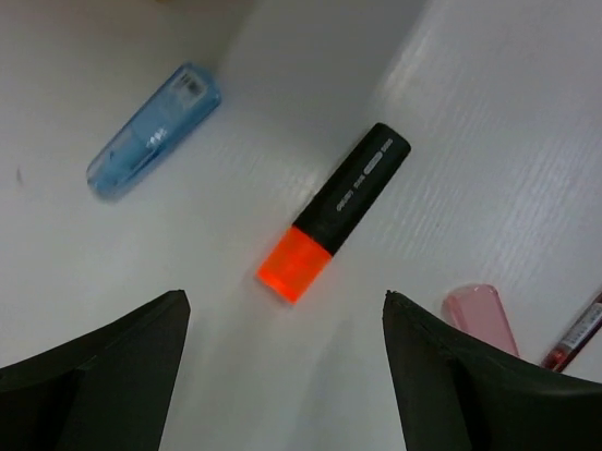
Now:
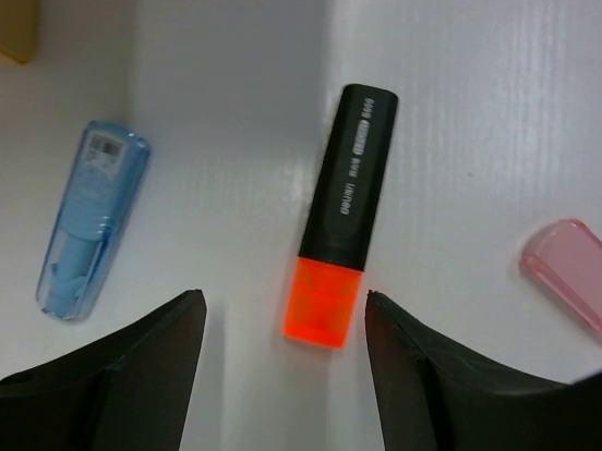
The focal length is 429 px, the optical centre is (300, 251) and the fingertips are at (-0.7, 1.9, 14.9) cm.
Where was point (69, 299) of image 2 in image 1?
[111, 180]
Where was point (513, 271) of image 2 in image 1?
[437, 305]
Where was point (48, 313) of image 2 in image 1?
[91, 183]
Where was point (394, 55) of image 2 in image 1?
[422, 117]
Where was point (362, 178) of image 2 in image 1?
[361, 191]
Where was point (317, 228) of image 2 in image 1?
[316, 211]
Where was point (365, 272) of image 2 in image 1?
[333, 258]
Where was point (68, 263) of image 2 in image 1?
[123, 154]
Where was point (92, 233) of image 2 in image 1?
[150, 142]
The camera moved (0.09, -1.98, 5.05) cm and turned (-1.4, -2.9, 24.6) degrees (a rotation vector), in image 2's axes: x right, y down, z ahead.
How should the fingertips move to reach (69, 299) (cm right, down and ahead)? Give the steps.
In image 1: (111, 180)
Lens distortion: small
Without the rotation = (111, 180) rotated by (1.4, 2.9, -24.6) degrees = (121, 250)
Shift in x = 121 − 69 = 52 px
Pixels from centre = 121 − 300 = -179 px
Depth = (focal length × move right − pixels from centre × move ahead) / shift = (429 × 0.09 − (-179) × 5.05) / 52 = (38.61 − (-903.95)) / 52 = 942.56 / 52 = 18.1 cm
Right of the camera ≈ -9.9 cm
Down from the camera ≈ 2.0 cm
From the fingertips = (right, down, depth) − fingertips = (-9.9, 2.0, 18.1) − (-0.7, 1.9, 14.9) = (-9.2, 0.1, 3.2) cm
Between the fingers? no
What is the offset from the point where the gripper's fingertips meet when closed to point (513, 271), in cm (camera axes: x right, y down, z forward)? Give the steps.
In image 1: (437, 305)
Lens distortion: small
Without the rotation = (437, 305) rotated by (1.4, 2.9, -24.6) degrees = (469, 228)
Shift in x = 469 − 513 = -44 px
Pixels from centre = 469 − 300 = 169 px
Depth = (focal length × move right − pixels from centre × move ahead) / shift = (429 × 0.09 − 169 × 5.05) / (-44) = (38.61 − 853.45) / (-44) = -814.84 / (-44) = 18.5 cm
Right of the camera = (x − centre x) × depth / focal length = (513 − 300) × 18.5 / 429 = 9.2 cm
Down from the camera = (y − centre y) × depth / focal length = (271 − 251) × 18.5 / 429 = 0.9 cm
From the fingertips = (right, down, depth) − fingertips = (9.2, 0.9, 18.5) − (-0.7, 1.9, 14.9) = (9.9, -1.0, 3.6) cm
Between the fingers? no
